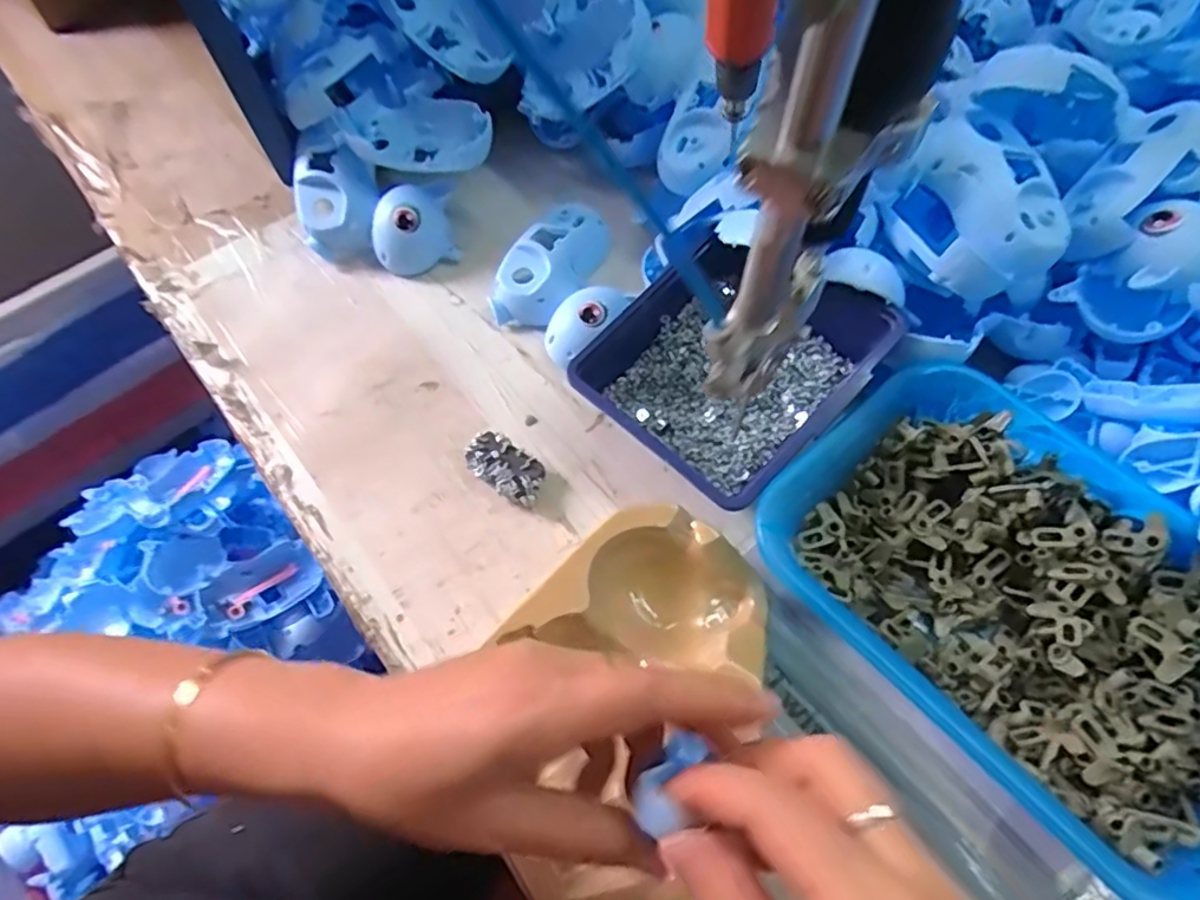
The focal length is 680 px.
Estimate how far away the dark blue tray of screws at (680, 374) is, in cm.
44.3
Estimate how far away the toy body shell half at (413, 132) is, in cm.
54.0
